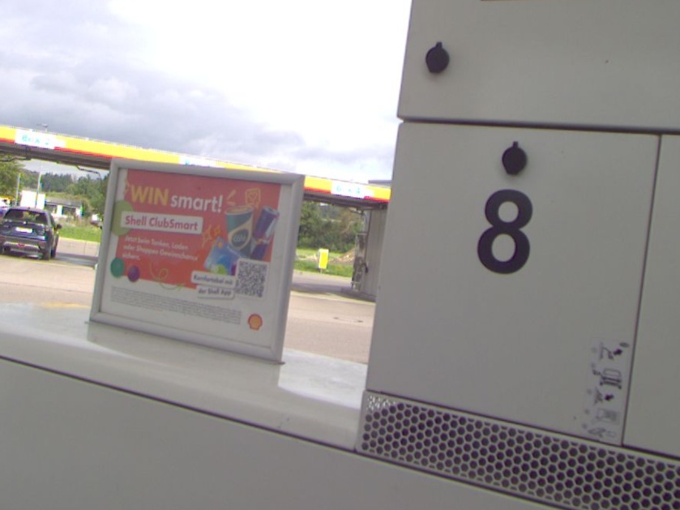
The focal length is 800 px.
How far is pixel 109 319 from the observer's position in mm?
13978

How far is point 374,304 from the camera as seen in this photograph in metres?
26.3

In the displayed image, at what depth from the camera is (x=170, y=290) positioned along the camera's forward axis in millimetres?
21338

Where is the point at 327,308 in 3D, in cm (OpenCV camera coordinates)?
(-36, 148, 2284)

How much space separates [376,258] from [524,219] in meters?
5.76

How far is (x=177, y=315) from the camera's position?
1583cm

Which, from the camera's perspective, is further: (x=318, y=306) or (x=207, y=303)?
(x=318, y=306)

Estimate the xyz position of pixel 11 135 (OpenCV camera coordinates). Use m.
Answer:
(-9.63, -3.38, 22.96)

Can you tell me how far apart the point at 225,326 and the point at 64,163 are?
13576mm

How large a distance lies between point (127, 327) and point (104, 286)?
6.60 meters

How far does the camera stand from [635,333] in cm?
2800

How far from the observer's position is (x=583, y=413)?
10.5 meters

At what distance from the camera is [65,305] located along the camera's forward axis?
48.9 ft

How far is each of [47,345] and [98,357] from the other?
193 cm

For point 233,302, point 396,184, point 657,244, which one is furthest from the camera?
point 396,184

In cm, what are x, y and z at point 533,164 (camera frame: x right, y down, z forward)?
(765, -348, 3215)

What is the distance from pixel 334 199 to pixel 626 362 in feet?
40.8

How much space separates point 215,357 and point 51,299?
575 centimetres

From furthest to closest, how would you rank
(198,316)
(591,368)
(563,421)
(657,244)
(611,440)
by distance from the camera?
(657,244) → (198,316) → (591,368) → (563,421) → (611,440)

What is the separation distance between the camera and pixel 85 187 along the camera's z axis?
1343 mm

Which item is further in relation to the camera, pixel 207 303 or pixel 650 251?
pixel 650 251

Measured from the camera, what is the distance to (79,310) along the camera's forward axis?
47.1ft
